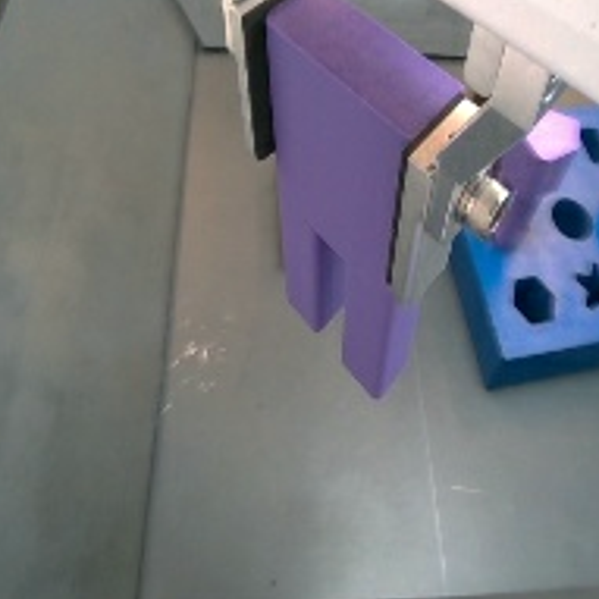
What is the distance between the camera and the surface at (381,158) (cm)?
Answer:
11.8
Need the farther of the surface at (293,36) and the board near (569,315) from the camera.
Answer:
board near (569,315)
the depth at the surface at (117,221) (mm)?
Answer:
483
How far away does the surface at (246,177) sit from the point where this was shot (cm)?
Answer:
58.1
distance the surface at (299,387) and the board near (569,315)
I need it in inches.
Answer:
10.3
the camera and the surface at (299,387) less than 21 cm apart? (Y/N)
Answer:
N
